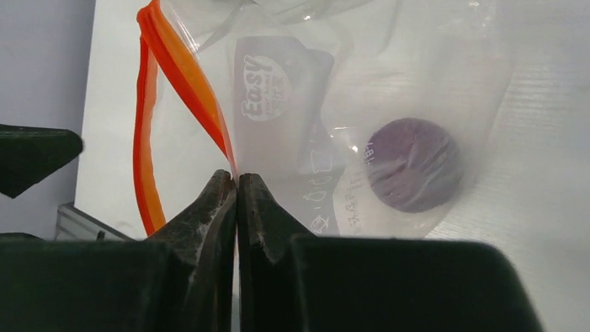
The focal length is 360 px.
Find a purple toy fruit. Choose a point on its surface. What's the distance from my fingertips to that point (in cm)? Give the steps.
Where the fingertips would meet: at (237, 177), depth ~ 14.9 cm
Purple toy fruit: at (413, 162), depth ~ 32.6 cm
Forward = object depth - fingertip depth = 32.6 - 14.9 = 17.7 cm
Right of the fingertips ~ 15.5 cm
Down from the fingertips ~ 0.8 cm
Straight-line distance = sqrt(forward**2 + right**2 + down**2) = sqrt(17.7**2 + 15.5**2 + 0.8**2) = 23.5 cm
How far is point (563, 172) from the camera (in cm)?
27.1
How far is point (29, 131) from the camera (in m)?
0.207
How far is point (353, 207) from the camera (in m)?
0.357
